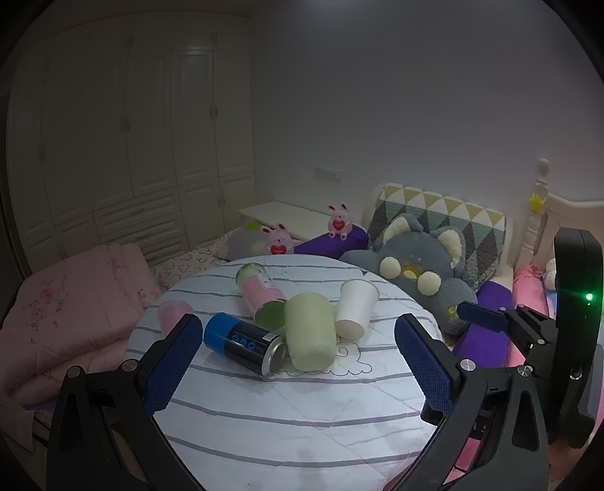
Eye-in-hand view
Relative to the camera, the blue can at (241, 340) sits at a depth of 11 inches.
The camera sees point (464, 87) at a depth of 27 inches.
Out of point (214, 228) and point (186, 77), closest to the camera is point (186, 77).
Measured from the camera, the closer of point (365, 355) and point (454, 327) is point (365, 355).
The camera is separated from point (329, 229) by 43 inches.
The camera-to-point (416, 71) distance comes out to 32 inches.
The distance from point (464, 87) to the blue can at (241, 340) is 51 inches.
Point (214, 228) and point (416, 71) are 81 inches apart.
